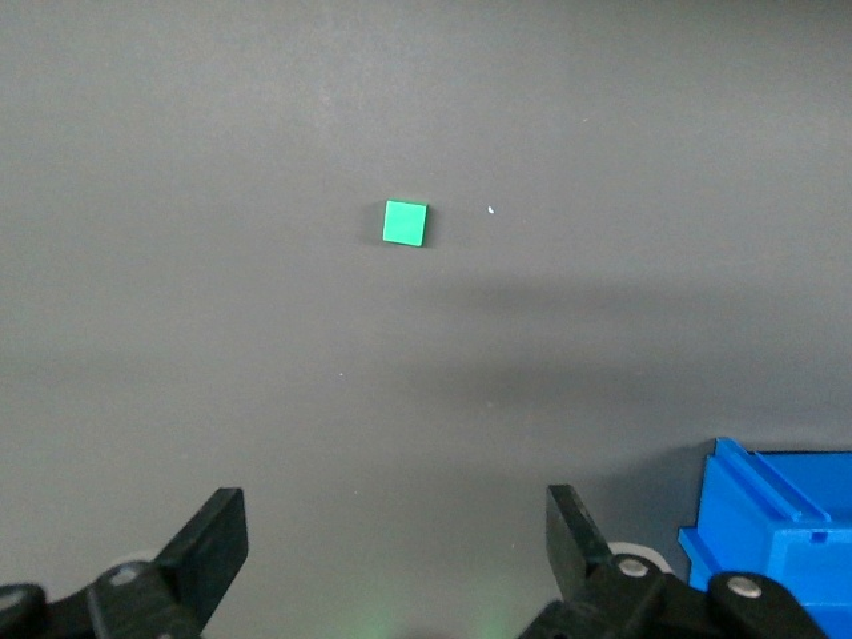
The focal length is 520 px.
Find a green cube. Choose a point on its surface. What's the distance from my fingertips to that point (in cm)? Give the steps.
Where the fingertips would meet: at (397, 520), depth: about 16.4 cm
Green cube: at (405, 222), depth: about 47.0 cm
Forward = object depth - fingertip depth = 47.0 - 16.4 = 30.6 cm
Right of the fingertips: about -1.2 cm
Down from the fingertips: about -15.5 cm
Straight-line distance = sqrt(forward^2 + right^2 + down^2) = sqrt(30.6^2 + (-1.2)^2 + (-15.5)^2) = 34.3 cm
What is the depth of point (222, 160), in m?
0.478
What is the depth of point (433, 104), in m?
0.461
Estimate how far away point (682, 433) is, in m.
0.550
